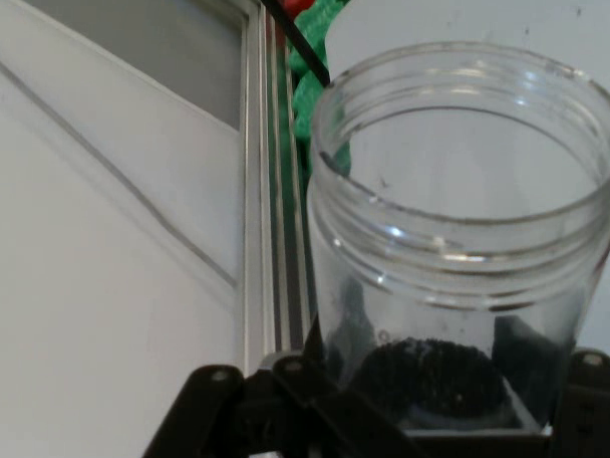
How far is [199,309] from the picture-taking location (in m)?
0.627

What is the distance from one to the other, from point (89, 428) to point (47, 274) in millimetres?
140

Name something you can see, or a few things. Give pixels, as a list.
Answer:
- jar [465, 242]

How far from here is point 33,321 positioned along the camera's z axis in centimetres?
50.5

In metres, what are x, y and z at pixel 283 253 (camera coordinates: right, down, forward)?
(-0.023, 0.026, 0.645)

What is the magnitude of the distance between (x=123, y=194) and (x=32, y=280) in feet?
0.496

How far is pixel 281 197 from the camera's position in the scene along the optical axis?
70.2cm

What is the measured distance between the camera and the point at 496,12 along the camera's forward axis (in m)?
0.496

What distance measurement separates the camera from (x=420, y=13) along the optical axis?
1.911ft

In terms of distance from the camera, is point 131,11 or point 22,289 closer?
point 22,289

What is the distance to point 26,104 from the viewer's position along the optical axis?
621mm

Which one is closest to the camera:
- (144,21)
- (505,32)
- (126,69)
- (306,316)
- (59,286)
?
(505,32)

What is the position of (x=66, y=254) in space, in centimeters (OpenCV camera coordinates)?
(-21.9, 2.4, 56.1)

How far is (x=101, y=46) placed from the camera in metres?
0.751

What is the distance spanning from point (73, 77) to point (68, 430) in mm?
396

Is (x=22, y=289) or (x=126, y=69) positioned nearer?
(x=22, y=289)

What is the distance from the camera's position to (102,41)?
75.7 centimetres

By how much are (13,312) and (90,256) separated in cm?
9.5
